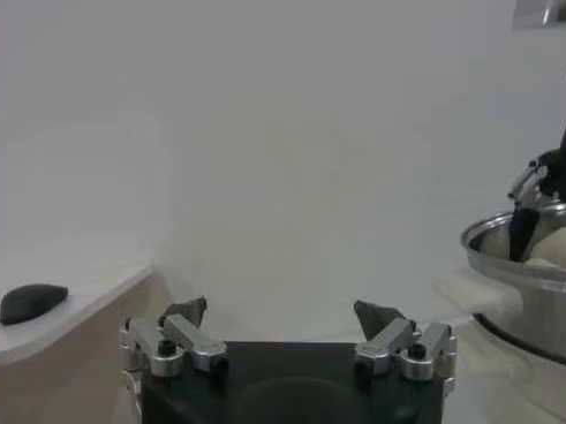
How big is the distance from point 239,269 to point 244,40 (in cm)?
40.6

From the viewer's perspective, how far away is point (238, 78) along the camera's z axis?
65.6 centimetres

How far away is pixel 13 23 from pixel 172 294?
1.844 feet

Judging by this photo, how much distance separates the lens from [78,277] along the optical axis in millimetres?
693

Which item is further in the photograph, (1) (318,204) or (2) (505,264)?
(1) (318,204)

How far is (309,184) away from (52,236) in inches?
19.81

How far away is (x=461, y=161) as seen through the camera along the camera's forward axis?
67.1 centimetres

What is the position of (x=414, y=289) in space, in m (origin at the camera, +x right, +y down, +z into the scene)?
(0.243, 0.144, 0.712)

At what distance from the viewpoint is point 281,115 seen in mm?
666

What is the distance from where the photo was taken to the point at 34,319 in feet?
1.569

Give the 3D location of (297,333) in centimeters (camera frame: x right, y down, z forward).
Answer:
(2.8, 23.5, 73.4)

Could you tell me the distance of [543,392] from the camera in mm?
318

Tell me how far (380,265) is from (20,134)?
2.330 feet

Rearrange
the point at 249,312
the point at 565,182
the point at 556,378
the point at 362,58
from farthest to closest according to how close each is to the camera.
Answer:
the point at 249,312 → the point at 362,58 → the point at 565,182 → the point at 556,378

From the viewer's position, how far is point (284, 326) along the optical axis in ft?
2.405

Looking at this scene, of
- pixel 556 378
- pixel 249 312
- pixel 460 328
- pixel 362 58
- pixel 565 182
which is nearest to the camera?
pixel 556 378

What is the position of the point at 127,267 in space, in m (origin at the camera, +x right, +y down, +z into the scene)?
(-0.292, 0.105, 0.697)

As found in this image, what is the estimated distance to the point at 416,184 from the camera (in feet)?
2.232

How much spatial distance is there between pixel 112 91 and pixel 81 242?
0.291m

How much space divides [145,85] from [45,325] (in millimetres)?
422

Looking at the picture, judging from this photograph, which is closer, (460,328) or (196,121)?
(460,328)

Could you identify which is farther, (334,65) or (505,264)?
(334,65)

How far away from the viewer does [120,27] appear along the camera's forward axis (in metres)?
0.643
